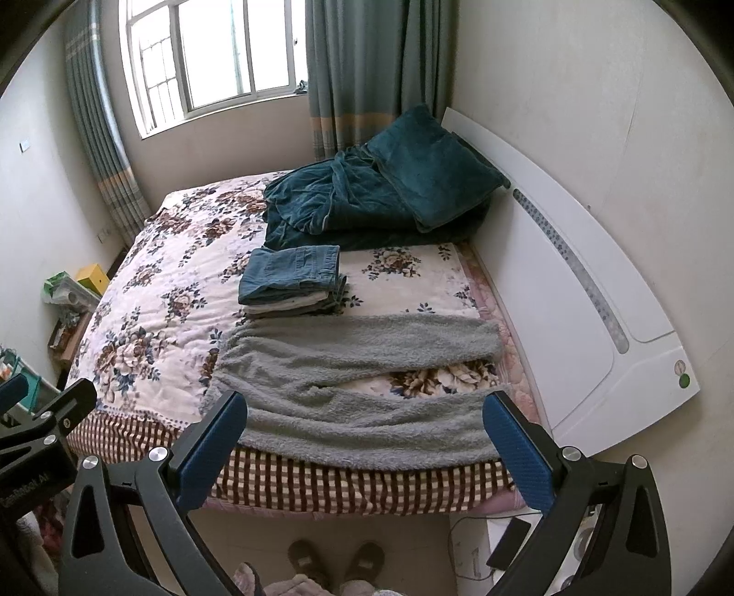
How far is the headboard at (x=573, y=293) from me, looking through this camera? Looks like 589 millimetres.
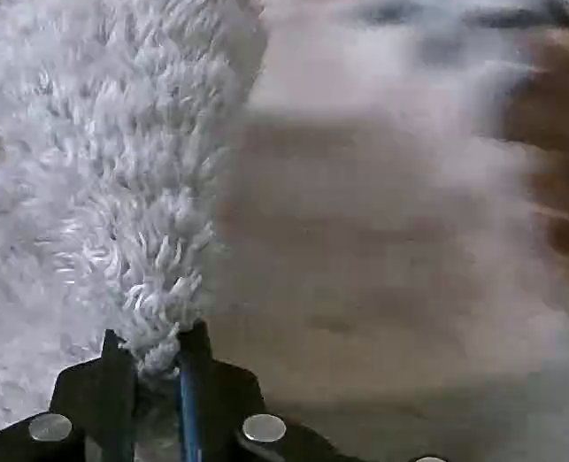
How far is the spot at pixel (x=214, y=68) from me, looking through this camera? Looks like 110 millimetres.
